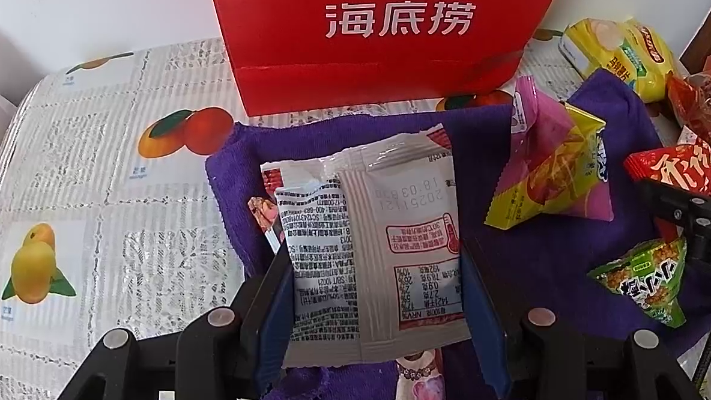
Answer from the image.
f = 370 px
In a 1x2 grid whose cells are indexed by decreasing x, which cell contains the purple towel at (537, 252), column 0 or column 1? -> column 0
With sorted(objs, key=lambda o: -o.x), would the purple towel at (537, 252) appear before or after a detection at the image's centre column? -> before
